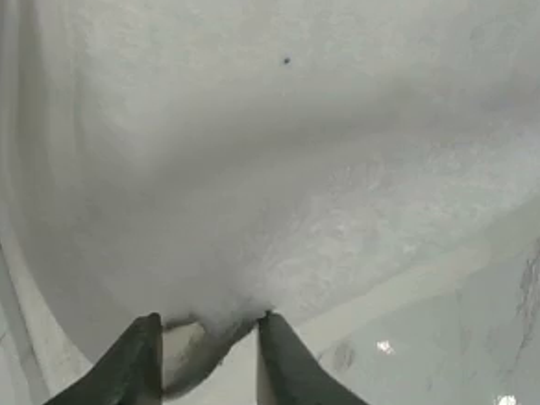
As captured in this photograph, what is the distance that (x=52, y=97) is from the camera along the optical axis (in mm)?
169

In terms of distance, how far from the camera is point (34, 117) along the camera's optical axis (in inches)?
6.81

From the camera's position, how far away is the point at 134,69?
179 millimetres

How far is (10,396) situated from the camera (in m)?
0.204

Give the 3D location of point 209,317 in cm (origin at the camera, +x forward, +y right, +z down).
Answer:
(20.4, -1.7, 3.3)

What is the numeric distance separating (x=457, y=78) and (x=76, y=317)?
0.166 meters

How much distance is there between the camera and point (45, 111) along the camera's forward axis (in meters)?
0.170

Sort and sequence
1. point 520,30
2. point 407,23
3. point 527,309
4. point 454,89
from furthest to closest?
1. point 527,309
2. point 520,30
3. point 454,89
4. point 407,23

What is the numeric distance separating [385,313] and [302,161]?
11.0 cm

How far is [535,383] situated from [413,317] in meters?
0.131

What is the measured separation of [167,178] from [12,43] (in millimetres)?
53

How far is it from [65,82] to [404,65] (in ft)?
0.423

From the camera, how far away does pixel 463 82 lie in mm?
281

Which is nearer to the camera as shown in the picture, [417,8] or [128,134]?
[128,134]

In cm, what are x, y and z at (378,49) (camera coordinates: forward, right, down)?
(24.6, 3.5, -5.0)

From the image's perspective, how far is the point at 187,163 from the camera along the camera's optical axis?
199 millimetres

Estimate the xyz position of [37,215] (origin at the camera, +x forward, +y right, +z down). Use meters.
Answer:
(0.188, -0.062, 0.003)

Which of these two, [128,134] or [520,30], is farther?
[520,30]

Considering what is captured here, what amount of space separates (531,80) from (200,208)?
0.176 m

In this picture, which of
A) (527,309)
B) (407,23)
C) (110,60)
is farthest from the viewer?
(527,309)

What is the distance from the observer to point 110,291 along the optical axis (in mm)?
193

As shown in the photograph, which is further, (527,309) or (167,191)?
(527,309)

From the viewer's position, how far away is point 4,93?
173 millimetres
